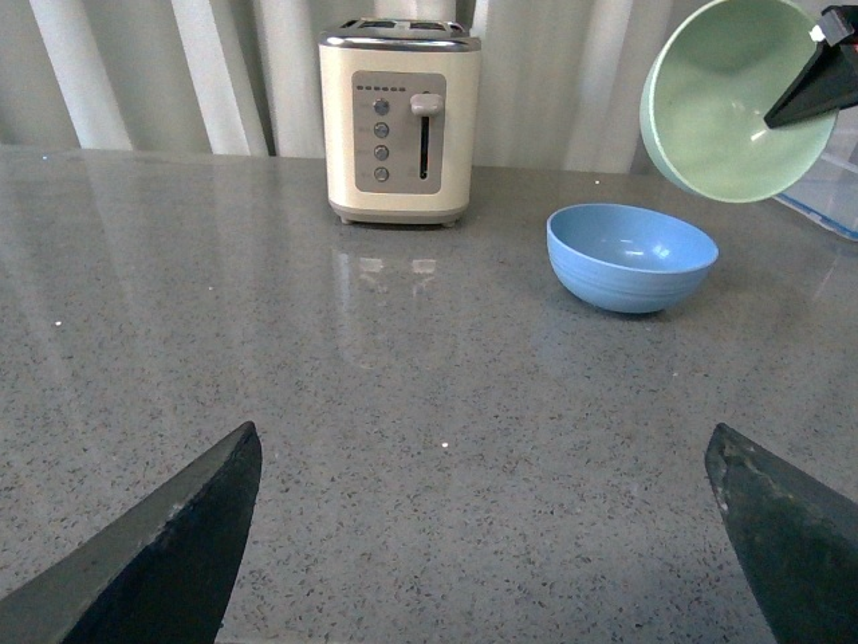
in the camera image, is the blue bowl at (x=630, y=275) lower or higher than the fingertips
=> higher
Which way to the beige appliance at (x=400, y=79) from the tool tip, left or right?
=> left
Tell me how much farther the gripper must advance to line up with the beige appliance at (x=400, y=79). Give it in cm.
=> about 44.7 cm
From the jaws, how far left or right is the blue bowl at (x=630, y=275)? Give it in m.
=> 0.136 m right
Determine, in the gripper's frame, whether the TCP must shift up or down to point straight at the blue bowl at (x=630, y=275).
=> down
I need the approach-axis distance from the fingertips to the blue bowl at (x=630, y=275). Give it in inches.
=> about 10.7 in
